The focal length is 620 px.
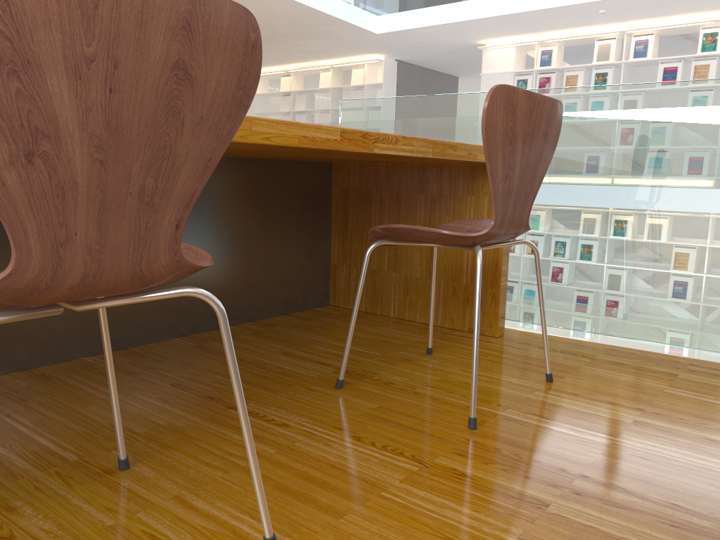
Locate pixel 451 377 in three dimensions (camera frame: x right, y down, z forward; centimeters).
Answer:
(23, 28, 160)

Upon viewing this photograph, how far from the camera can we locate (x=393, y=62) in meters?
9.58

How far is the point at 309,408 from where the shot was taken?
1361mm

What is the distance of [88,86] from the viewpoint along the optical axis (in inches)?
22.7

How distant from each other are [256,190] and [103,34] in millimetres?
1530

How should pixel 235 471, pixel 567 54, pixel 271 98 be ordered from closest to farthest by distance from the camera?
pixel 235 471 < pixel 567 54 < pixel 271 98

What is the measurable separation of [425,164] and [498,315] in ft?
1.86

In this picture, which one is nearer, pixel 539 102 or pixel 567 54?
pixel 539 102

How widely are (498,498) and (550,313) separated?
1146mm

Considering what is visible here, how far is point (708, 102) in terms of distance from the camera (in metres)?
1.74

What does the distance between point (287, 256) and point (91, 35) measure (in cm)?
169

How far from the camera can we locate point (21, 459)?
109 cm

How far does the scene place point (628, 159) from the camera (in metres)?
1.87

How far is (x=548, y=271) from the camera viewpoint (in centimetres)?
204

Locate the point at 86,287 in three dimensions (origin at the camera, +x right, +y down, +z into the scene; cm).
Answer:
(-28, 2, 64)

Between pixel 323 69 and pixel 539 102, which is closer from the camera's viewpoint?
pixel 539 102

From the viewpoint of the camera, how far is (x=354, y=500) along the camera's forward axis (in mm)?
978

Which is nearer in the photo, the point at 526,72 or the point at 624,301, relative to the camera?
the point at 624,301

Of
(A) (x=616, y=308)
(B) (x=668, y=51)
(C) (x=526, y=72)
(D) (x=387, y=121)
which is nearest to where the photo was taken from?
(A) (x=616, y=308)

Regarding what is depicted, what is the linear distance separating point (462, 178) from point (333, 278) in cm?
67

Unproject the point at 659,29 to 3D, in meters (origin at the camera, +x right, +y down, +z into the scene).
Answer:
(3.36, -2.71, 7.00)

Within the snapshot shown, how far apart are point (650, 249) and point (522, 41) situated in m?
7.06

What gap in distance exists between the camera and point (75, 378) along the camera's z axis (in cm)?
152
